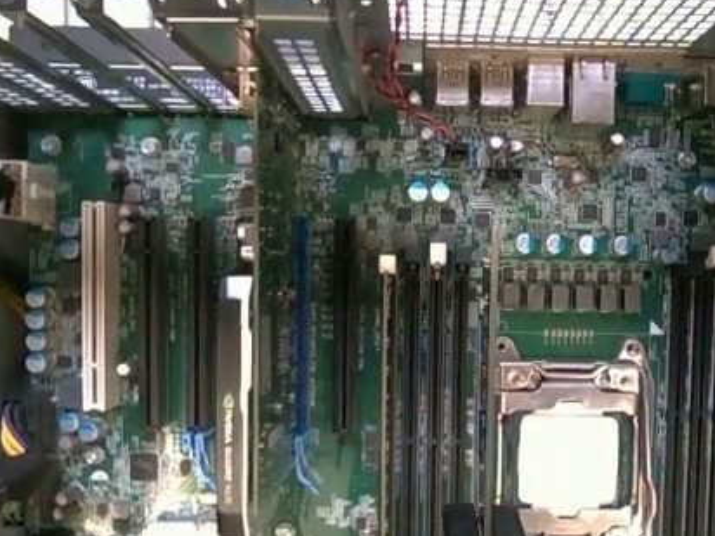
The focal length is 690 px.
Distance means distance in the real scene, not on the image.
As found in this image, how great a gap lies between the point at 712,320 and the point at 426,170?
13.9 cm

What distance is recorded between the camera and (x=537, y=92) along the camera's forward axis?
263mm

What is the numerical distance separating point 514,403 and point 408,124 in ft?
0.417

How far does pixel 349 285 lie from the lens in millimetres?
292

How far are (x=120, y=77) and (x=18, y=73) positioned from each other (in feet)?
0.109

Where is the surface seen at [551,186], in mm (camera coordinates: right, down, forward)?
(83, -35, 289)

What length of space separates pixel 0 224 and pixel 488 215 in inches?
7.87

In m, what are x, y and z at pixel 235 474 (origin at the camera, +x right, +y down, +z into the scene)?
(-0.040, 0.068, 0.226)

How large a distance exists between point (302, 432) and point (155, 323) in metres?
0.076

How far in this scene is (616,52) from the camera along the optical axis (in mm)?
253

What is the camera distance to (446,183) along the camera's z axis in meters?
0.292

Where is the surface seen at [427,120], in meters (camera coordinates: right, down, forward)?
(0.028, -0.058, 0.274)

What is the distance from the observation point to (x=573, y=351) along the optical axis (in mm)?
285

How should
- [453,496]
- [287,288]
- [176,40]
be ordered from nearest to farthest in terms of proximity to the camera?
[176,40] → [287,288] → [453,496]

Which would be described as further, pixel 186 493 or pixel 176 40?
pixel 186 493

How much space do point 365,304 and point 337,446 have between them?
0.063 metres

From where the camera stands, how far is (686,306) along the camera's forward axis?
0.920ft

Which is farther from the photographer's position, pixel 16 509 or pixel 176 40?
pixel 16 509

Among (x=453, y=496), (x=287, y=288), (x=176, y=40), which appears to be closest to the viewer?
(x=176, y=40)

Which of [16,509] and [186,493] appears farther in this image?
[186,493]

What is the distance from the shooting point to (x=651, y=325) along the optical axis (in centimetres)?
28.3

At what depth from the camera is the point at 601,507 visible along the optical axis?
0.913 ft

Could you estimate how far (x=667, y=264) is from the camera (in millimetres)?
278
